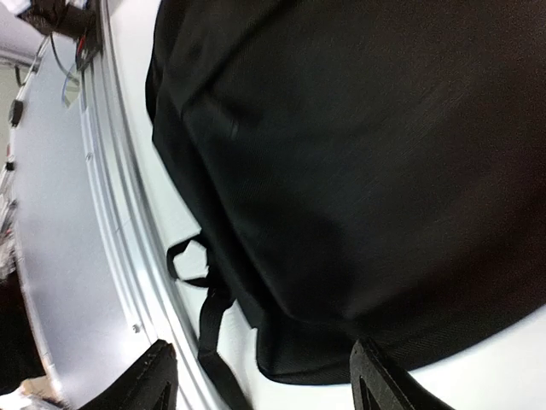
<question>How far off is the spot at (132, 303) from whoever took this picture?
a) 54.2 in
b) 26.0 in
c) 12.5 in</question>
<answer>c) 12.5 in</answer>
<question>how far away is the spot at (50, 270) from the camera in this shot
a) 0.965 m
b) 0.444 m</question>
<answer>b) 0.444 m</answer>
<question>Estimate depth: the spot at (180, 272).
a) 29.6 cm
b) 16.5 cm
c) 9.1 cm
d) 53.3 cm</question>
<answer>a) 29.6 cm</answer>
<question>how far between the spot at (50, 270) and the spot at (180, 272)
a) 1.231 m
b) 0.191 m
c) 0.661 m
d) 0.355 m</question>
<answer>d) 0.355 m</answer>
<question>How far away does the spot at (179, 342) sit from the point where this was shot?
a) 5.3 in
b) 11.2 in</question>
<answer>b) 11.2 in</answer>
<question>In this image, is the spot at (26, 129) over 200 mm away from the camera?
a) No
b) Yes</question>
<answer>b) Yes</answer>
